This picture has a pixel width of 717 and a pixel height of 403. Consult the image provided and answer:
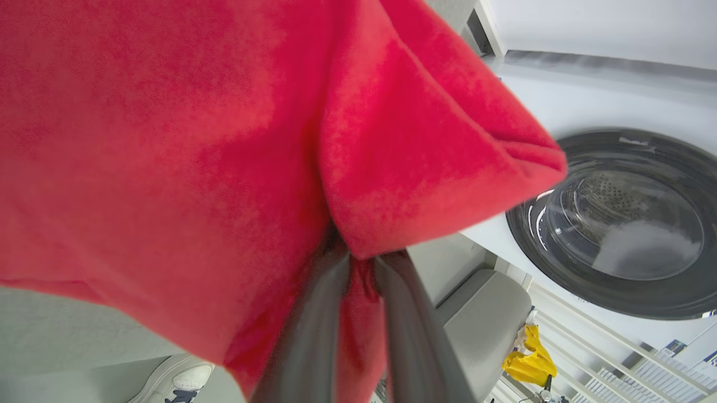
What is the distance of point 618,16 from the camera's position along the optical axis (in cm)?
51.1

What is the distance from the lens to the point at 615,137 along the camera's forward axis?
1.604 ft

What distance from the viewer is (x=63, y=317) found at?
120 millimetres

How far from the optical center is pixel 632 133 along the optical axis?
0.474m

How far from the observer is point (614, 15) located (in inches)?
20.25

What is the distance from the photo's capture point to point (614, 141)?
0.490m
